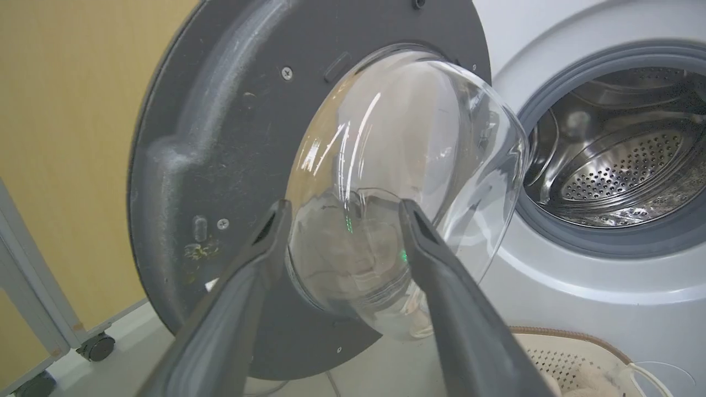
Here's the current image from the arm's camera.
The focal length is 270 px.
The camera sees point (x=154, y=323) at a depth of 71.6 cm.
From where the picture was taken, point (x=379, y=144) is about 20.2 cm away.
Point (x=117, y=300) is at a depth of 61.9 cm.
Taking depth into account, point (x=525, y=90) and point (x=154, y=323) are 101.1 cm apart.
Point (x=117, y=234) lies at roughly 58.9 cm from the camera.
